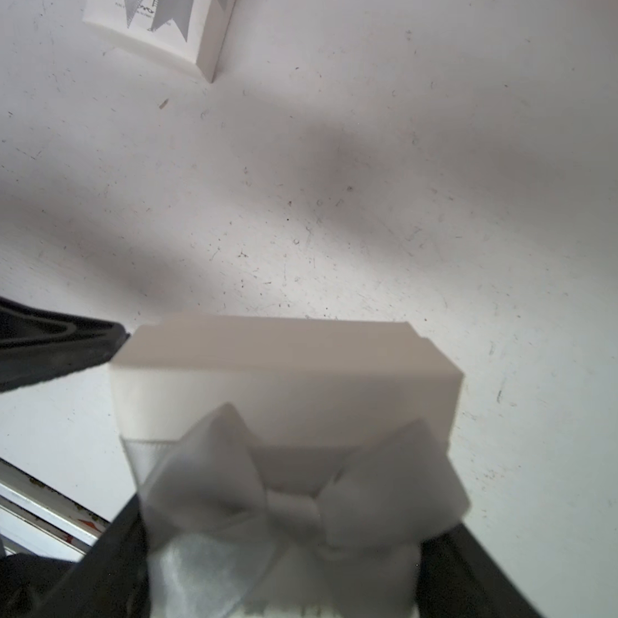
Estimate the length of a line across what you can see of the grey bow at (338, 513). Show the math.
True size ≈ 6.4 cm
Edges: (141, 513), (463, 513)
Size in pixels = 463 − 141 = 322 px
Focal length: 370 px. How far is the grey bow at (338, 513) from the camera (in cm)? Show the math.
Depth = focal length × true size / size in pixels = 370 × 6.4 / 322 = 7.4 cm
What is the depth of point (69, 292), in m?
0.27
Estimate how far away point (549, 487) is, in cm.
26.1
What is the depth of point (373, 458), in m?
0.07
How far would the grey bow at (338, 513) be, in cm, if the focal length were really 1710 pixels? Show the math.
Depth = focal length × true size / size in pixels = 1710 × 6.4 / 322 = 34.0 cm
